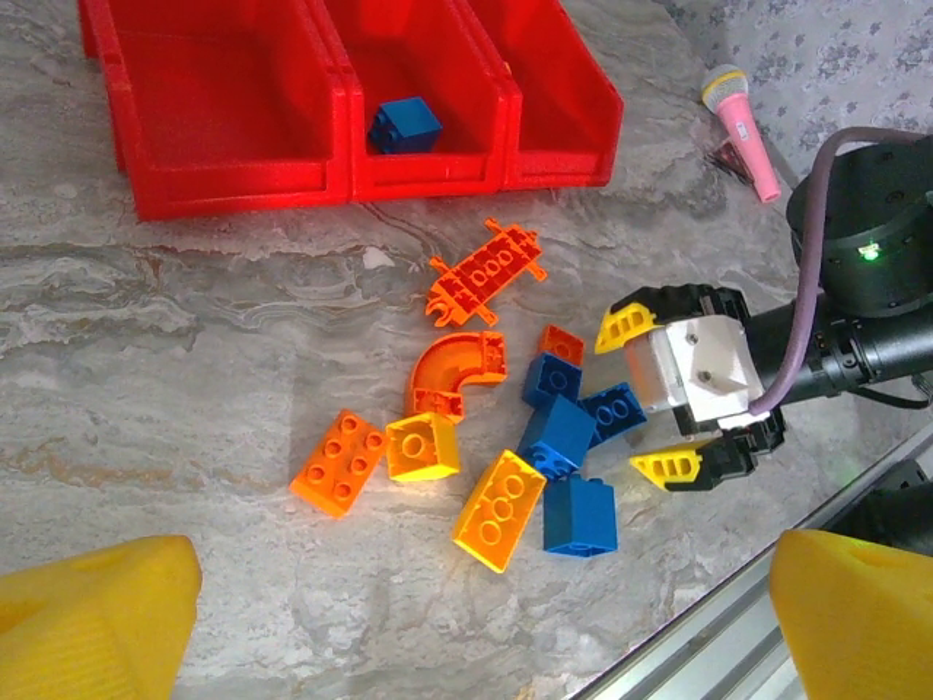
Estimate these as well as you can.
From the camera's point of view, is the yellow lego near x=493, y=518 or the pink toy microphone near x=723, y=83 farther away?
the pink toy microphone

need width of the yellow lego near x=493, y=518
0.037 metres

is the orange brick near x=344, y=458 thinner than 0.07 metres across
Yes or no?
yes

